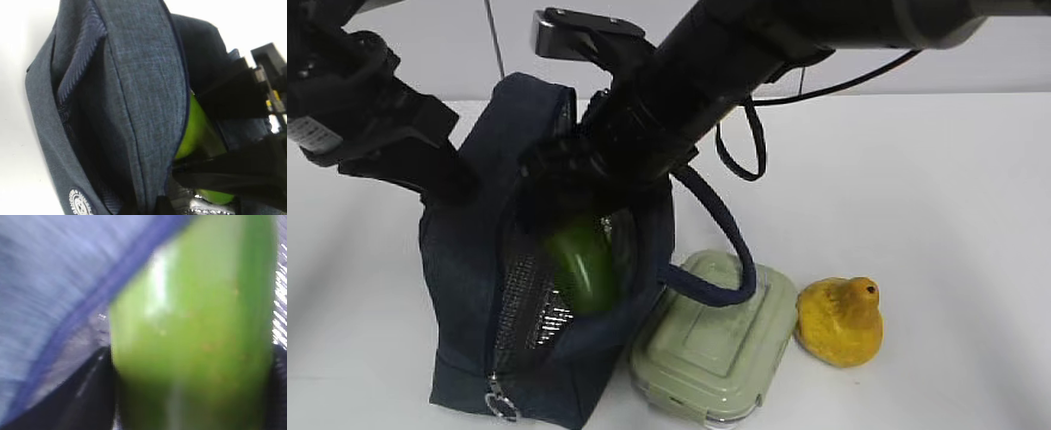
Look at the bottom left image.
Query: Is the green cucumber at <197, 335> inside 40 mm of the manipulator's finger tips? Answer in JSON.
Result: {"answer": true}
